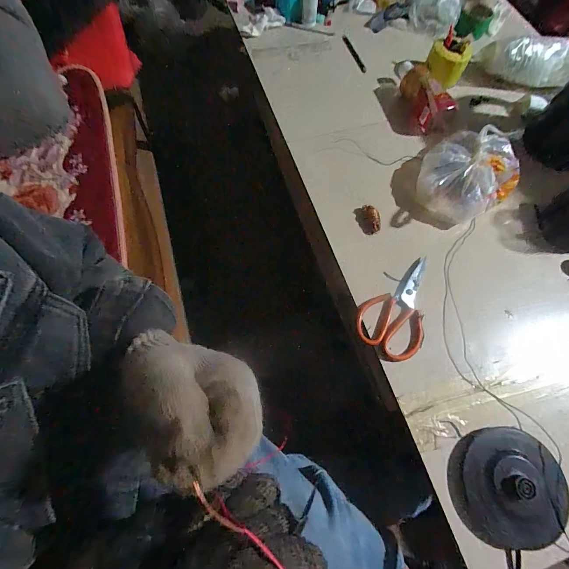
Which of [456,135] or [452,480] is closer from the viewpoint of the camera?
[452,480]

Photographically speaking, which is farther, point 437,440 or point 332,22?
point 332,22

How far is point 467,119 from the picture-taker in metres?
0.71

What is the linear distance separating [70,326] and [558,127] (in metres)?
0.86

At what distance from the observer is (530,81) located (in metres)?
0.73

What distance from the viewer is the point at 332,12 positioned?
828 mm

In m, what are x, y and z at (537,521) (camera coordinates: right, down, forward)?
(0.323, 0.304, 0.386)

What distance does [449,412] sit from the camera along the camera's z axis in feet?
1.49

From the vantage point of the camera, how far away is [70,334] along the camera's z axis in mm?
222

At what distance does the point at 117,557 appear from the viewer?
21.3 cm

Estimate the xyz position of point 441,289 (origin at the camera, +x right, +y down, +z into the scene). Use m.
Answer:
(0.274, 0.010, 0.527)

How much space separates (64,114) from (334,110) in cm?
70.2

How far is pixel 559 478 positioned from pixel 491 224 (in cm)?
41.5

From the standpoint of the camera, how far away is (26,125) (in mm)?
771

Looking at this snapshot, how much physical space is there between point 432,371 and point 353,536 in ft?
0.82

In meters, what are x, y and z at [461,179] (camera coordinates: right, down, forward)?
(0.319, -0.189, 0.543)

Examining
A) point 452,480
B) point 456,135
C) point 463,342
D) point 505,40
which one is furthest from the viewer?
point 505,40

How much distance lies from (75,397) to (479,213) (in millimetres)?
652

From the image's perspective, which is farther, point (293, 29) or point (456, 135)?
point (293, 29)

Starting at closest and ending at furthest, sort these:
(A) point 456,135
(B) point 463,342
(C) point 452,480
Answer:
(C) point 452,480 < (B) point 463,342 < (A) point 456,135

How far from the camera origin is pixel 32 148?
2.535ft

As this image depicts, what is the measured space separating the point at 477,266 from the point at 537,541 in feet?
1.30

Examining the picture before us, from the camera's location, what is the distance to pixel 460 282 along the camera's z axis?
538 mm
